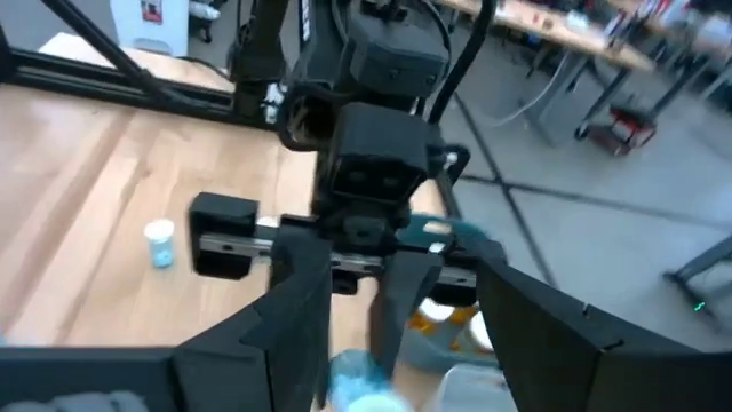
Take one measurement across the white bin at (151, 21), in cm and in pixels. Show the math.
Real size ≈ 33.6 cm
Edges: (116, 28), (188, 28)
Size in pixels = 188 - 116 = 72 px
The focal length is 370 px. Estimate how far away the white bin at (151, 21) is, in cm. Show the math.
Distance = focal length × real size / size in pixels = 370 × 33.6 / 72 = 172.7 cm
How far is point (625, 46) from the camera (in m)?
2.733
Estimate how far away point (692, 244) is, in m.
2.574
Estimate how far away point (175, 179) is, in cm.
53.6
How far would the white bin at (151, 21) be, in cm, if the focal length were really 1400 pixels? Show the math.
Distance = focal length × real size / size in pixels = 1400 × 33.6 / 72 = 653.3 cm
